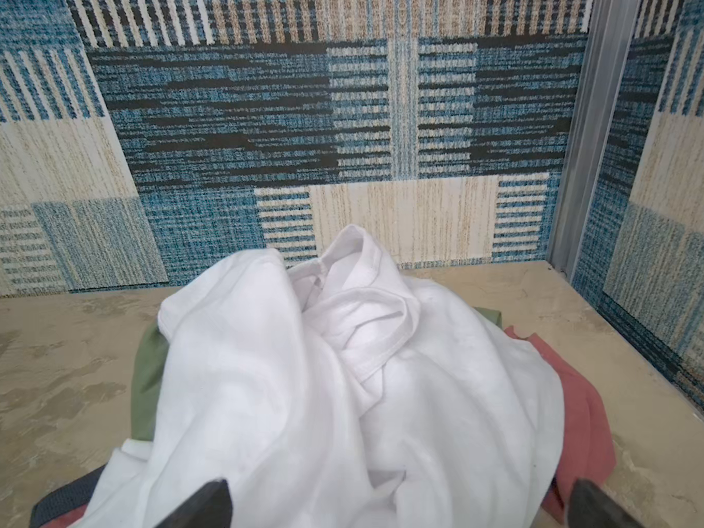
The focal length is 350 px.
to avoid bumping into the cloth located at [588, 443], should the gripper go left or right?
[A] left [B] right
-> A
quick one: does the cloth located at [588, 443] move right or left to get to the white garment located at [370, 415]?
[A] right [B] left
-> B
